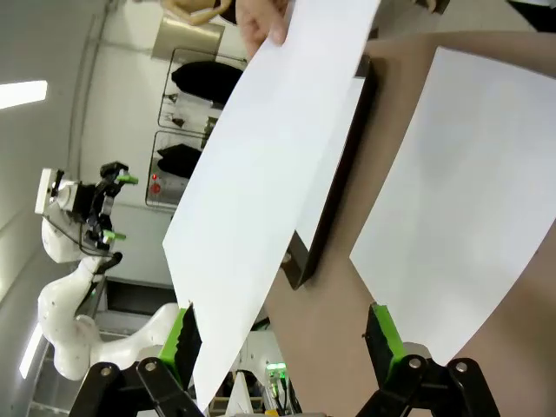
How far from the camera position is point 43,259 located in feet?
9.873

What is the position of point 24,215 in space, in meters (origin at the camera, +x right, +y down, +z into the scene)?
(-2.649, -0.027, 2.504)

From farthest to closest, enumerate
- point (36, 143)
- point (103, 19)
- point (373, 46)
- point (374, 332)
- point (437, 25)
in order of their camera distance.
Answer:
point (103, 19)
point (36, 143)
point (437, 25)
point (373, 46)
point (374, 332)

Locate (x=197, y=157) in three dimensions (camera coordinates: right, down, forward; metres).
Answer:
(-1.096, -0.808, 4.090)

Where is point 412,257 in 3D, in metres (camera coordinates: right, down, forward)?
(0.142, 0.043, 0.312)

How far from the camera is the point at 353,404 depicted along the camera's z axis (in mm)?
354

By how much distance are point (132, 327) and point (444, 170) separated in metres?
5.078

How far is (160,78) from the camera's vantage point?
145.13 inches

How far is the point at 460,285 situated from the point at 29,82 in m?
3.264

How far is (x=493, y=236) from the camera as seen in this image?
21.8 centimetres

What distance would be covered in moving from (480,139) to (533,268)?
126 mm

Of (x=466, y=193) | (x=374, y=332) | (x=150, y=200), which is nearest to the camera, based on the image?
(x=374, y=332)

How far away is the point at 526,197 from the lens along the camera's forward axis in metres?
0.190

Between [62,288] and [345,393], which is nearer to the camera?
[345,393]

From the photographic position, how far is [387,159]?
37.5 cm

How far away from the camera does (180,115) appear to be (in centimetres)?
393.9

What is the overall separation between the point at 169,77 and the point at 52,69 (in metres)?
1.618

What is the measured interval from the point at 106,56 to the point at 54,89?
1048mm

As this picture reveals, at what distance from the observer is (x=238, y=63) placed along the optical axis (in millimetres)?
3782

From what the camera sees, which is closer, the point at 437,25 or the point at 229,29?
the point at 437,25

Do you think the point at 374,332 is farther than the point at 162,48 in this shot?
No

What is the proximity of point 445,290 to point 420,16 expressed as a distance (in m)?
1.818

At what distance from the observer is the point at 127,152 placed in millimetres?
4001
